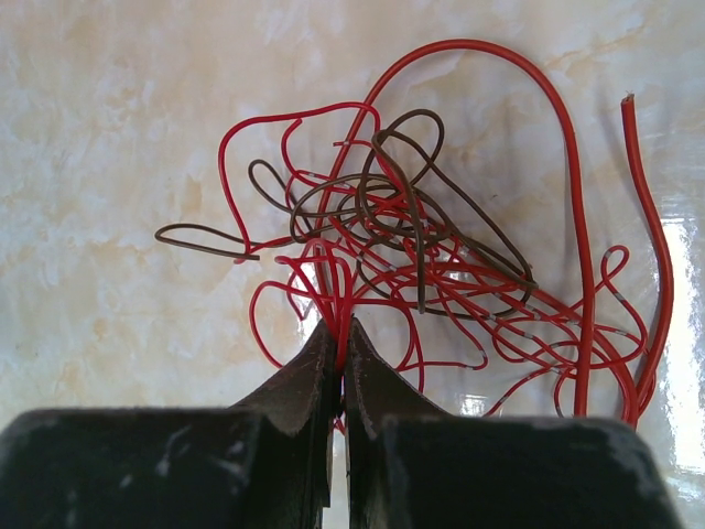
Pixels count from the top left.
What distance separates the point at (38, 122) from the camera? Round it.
Around 28 cm.
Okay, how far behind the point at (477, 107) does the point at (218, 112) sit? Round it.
Around 5 cm.
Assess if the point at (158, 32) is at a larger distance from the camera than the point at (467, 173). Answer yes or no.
Yes.
